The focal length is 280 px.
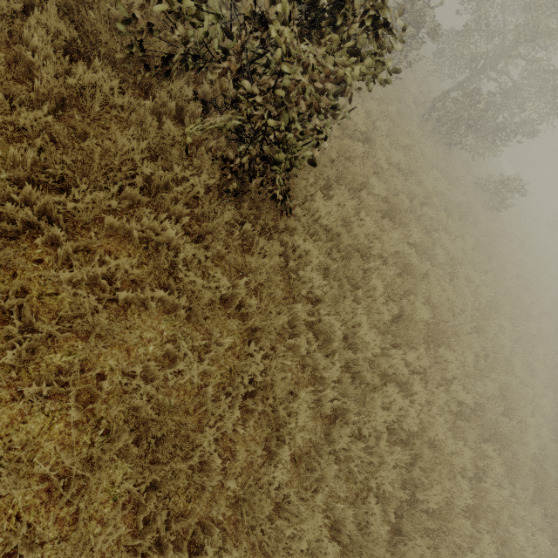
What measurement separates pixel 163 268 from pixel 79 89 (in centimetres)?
273

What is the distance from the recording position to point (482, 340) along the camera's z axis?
9.12 meters

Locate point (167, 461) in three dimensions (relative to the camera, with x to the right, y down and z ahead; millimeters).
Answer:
(-1093, 1795, 2742)

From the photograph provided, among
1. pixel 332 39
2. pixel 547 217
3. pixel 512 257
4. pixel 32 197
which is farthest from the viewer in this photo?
pixel 547 217

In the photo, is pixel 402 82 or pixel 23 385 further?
pixel 402 82

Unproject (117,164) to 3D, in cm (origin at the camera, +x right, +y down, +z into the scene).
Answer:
(-203, -144, 350)

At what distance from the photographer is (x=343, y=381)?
15.3ft

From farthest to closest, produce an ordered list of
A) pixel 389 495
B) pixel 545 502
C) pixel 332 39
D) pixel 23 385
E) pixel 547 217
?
pixel 547 217, pixel 545 502, pixel 389 495, pixel 332 39, pixel 23 385

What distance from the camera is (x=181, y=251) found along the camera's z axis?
3590mm

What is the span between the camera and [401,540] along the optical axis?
4.34 m

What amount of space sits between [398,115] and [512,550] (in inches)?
563

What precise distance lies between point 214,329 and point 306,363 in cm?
162

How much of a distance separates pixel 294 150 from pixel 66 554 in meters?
4.48

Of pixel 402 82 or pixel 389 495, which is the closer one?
pixel 389 495

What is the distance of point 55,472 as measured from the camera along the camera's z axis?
2.18 meters

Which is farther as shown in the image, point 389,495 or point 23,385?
point 389,495

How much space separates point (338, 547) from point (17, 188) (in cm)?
543

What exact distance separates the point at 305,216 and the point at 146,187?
283 centimetres

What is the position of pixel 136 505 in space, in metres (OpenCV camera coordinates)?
(-1.35, 2.15, 2.65)

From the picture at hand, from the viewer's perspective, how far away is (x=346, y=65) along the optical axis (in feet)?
9.81

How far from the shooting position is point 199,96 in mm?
5082

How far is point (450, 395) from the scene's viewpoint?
6.52 m

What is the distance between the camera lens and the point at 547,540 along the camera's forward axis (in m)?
6.65
